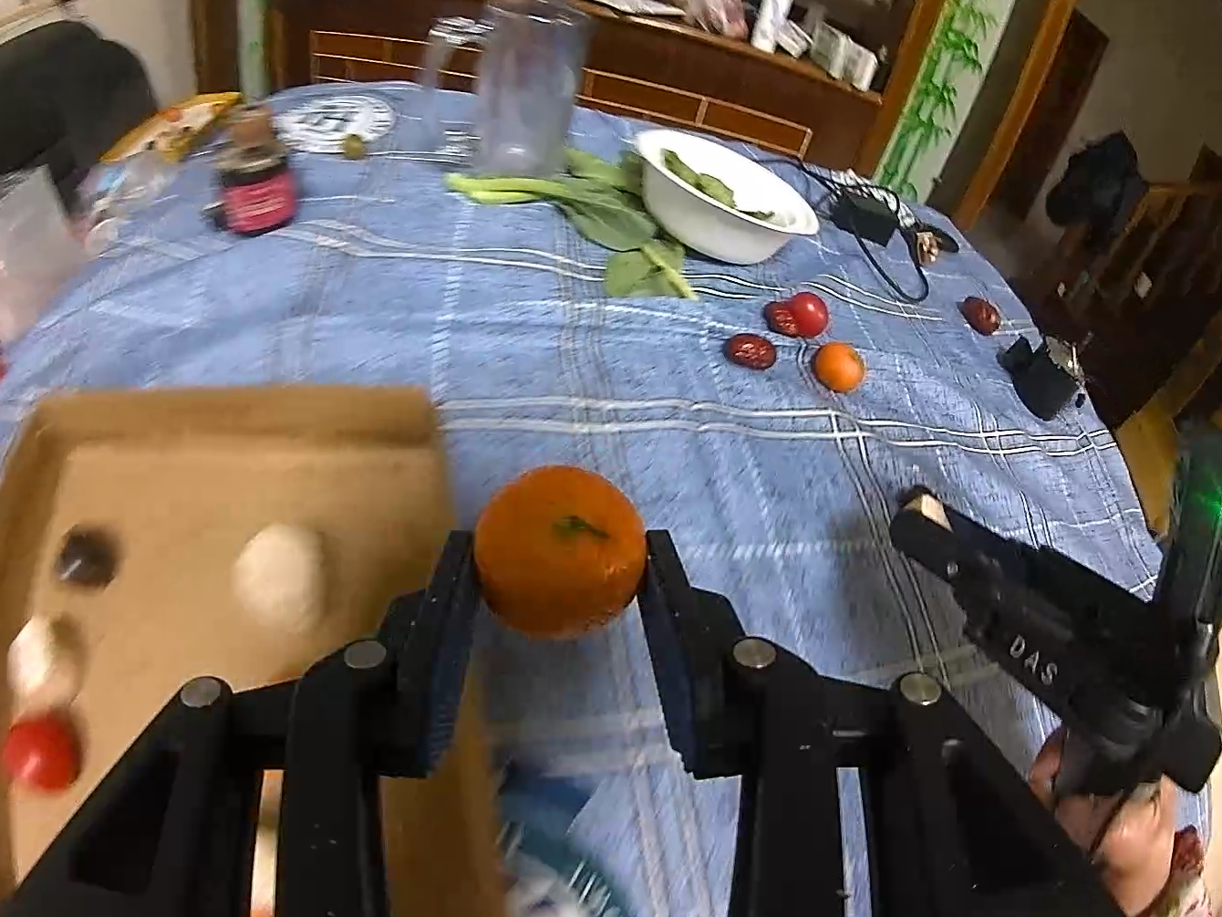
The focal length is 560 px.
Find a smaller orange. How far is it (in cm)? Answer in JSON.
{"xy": [560, 536], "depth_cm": 10.1}
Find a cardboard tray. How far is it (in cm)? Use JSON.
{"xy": [180, 475], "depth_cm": 21.0}
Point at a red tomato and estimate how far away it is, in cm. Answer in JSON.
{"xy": [808, 307], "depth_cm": 34.9}
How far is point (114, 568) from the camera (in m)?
0.172
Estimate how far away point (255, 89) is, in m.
1.119
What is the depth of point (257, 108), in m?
0.284
